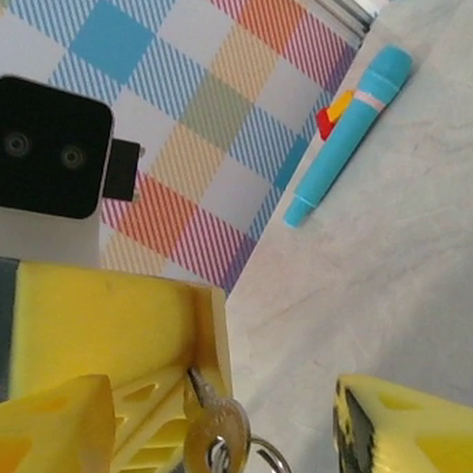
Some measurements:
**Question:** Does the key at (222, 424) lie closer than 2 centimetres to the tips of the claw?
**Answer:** yes

